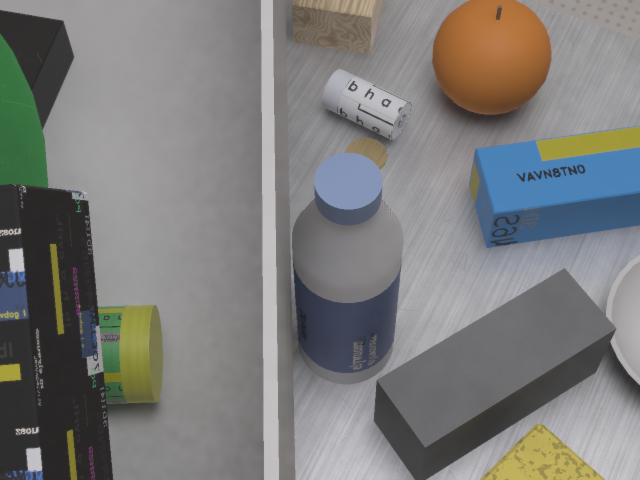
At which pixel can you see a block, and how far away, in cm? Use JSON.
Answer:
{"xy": [491, 374], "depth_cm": 56.7}

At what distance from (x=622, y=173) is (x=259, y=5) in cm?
26.9

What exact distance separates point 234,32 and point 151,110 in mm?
81

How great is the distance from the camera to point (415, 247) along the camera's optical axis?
66.8 cm

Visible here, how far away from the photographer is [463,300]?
64.9 cm

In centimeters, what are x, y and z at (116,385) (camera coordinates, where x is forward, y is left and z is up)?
(58.1, 10.4, -7.4)

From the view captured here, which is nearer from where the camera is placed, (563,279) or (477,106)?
(563,279)

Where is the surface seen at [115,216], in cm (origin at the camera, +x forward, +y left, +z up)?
(67.8, 12.1, 1.4)

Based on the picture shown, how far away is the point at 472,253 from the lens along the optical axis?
2.182 feet

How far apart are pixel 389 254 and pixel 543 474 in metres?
0.134

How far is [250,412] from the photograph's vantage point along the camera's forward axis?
0.613 metres

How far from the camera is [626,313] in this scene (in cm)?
63.2

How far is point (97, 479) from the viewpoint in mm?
340

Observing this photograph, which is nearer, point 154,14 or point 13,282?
point 13,282

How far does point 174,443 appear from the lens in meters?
0.604

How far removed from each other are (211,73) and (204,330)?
0.184 metres

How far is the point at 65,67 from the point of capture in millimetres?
729

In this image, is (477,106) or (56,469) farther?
(477,106)
